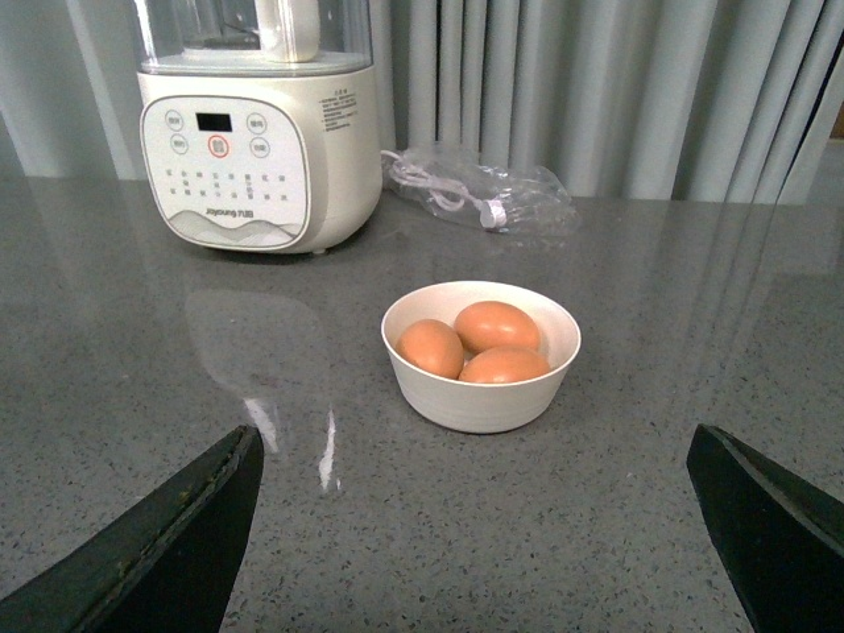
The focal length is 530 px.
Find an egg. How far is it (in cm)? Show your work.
Location: (429, 346)
Opposite edges: (403, 334), (463, 358)
Size in the image = sqrt((463 - 403)^2 + (358 - 334)^2) = 65 px
Physical size: about 4.0 cm
Depth = focal length * physical size / size in the image = 530 * 4.0 / 65 = 32.6 cm
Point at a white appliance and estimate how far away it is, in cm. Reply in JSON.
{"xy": [259, 118], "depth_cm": 42.1}
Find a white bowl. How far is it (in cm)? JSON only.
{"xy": [470, 408], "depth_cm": 28.2}
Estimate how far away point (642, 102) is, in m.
0.656
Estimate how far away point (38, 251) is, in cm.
53.4
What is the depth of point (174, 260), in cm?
51.4
